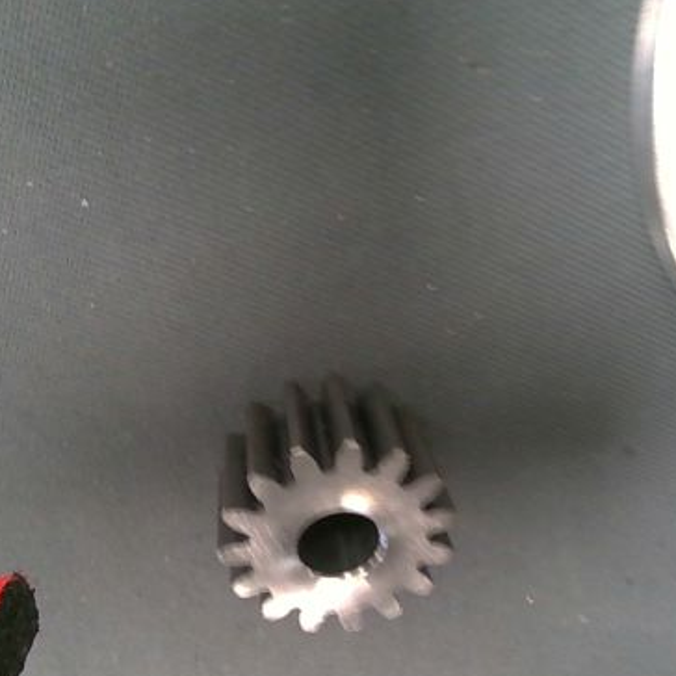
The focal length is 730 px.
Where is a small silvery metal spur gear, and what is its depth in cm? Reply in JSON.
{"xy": [337, 511], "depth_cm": 12.2}
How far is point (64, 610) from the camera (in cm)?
15.9
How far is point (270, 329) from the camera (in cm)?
13.0
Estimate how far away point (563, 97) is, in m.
0.115
